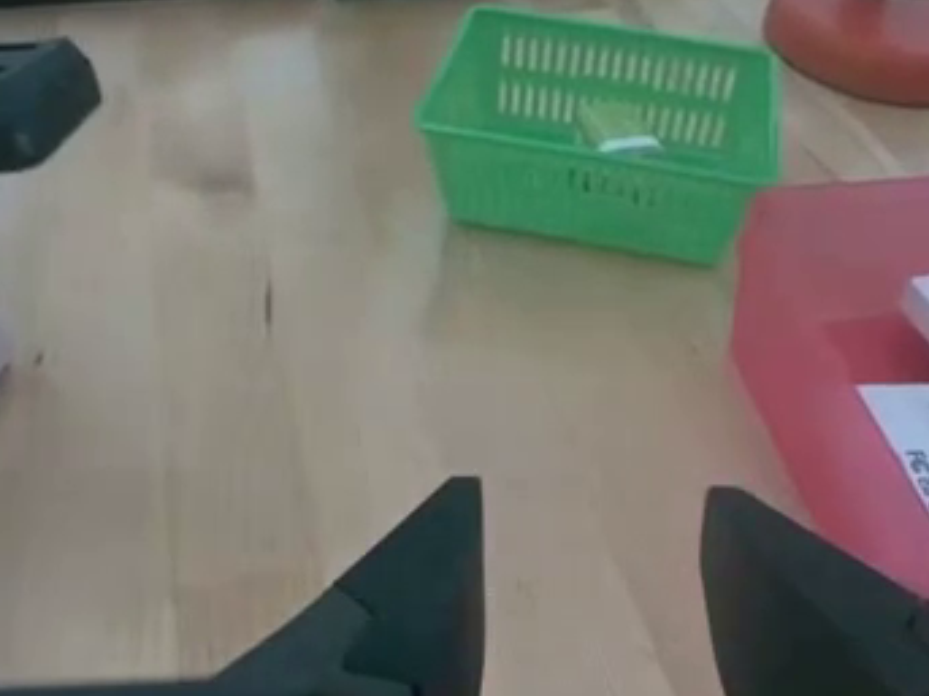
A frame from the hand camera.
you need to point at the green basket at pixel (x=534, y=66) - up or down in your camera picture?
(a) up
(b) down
a
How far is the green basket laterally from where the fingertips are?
Left: 13 mm.
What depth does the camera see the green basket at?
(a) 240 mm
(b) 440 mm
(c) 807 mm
b
